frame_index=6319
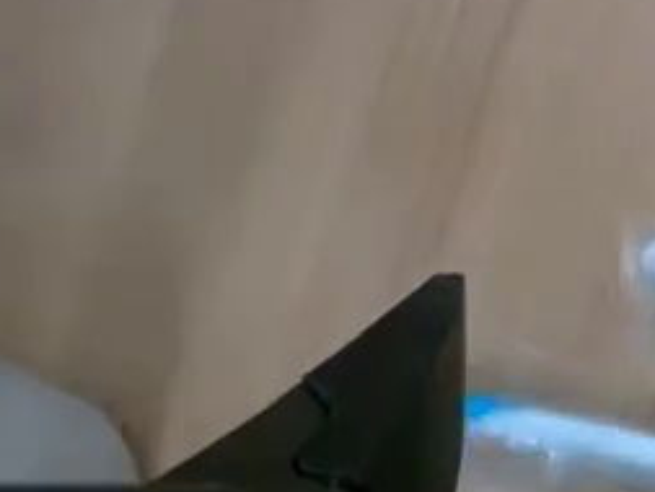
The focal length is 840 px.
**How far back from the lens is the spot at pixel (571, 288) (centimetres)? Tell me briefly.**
16.7 centimetres, roughly.

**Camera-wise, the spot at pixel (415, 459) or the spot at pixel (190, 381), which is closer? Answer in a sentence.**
The spot at pixel (415, 459) is in front.

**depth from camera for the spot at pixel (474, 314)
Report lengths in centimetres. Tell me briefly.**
Depth: 17.3 centimetres.

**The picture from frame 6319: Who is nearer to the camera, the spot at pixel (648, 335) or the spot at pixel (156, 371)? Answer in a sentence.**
It's the spot at pixel (648, 335).

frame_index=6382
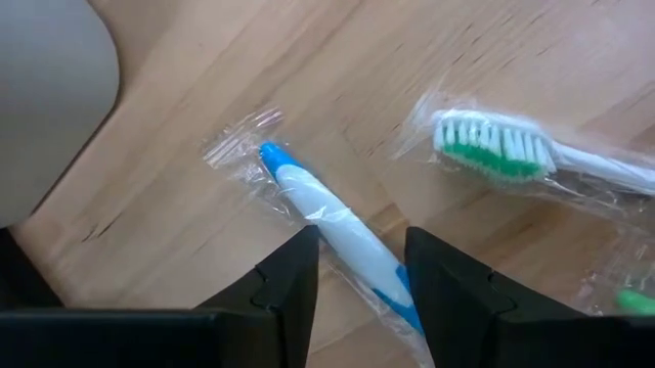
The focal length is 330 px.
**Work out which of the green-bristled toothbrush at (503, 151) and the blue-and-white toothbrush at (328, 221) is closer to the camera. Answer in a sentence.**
The green-bristled toothbrush is nearer.

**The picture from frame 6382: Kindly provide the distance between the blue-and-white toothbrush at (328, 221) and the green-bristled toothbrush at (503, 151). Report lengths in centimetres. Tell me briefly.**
About 5.4 centimetres apart.

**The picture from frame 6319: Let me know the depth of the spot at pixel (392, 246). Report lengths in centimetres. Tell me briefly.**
17.6 centimetres.

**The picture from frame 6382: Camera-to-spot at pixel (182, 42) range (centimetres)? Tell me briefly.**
Around 11.9 centimetres.

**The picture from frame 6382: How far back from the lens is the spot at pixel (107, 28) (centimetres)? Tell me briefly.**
12.5 centimetres, roughly.

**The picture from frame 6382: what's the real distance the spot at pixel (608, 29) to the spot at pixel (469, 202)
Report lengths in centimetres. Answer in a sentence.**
They're about 5.9 centimetres apart.

